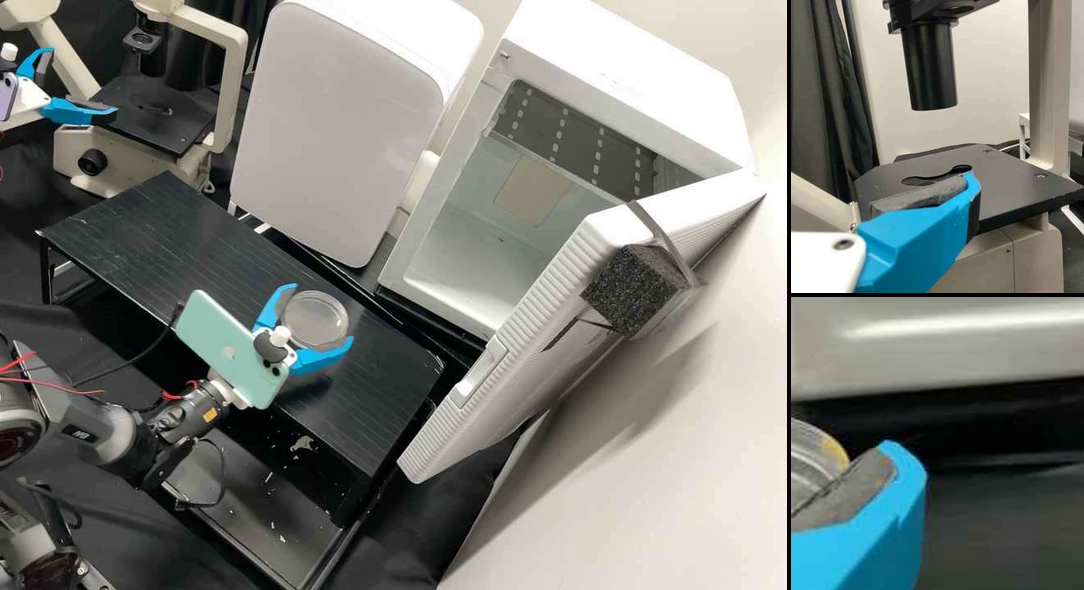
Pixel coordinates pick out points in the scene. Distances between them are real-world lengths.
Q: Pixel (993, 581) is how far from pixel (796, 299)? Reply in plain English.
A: I'd say 16.7 centimeters.
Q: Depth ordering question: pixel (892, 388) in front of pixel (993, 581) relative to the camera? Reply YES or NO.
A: NO
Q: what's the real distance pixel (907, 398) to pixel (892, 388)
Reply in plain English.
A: Somewhere around 1.2 centimeters.
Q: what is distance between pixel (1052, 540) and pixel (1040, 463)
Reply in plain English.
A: About 7.7 centimeters, straight-line.
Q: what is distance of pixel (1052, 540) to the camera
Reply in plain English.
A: Looks like 28.9 centimeters.
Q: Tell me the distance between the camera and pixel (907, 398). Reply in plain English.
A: About 36.1 centimeters.
